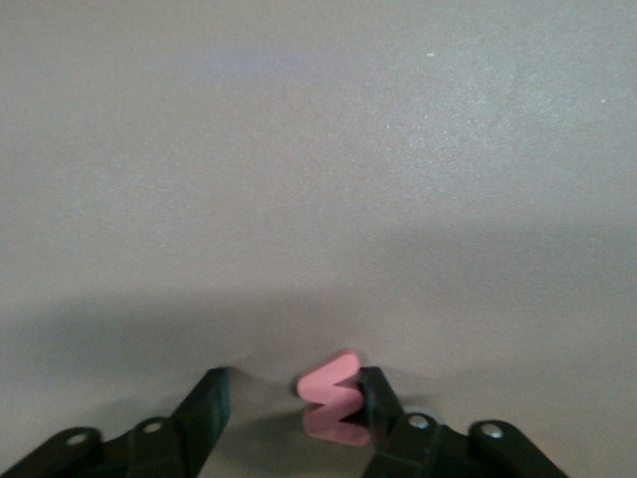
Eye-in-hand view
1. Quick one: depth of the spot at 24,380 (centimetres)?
15.5 centimeters
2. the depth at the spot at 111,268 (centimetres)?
15.2 centimeters
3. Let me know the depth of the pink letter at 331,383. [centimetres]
14.8 centimeters
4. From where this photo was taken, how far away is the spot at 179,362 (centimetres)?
15.4 centimeters
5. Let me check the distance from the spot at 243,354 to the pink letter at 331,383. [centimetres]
3.7 centimeters
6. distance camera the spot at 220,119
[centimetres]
14.9 centimeters
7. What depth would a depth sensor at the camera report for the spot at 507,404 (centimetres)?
15.3 centimeters
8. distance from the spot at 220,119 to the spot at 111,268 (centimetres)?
7.3 centimeters
